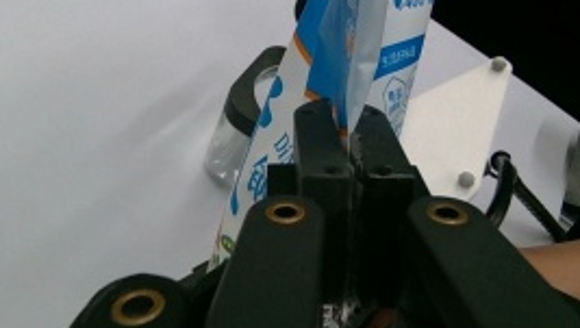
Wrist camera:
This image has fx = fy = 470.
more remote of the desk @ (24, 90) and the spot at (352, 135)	The desk @ (24, 90).
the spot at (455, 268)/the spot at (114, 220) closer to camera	The spot at (455, 268).
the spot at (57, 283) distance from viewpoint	10.6 in.
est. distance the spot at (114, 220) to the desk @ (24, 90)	4.7 in.
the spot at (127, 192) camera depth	12.2 in.
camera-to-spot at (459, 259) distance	2.5 in.
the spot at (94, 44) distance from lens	14.4 in.
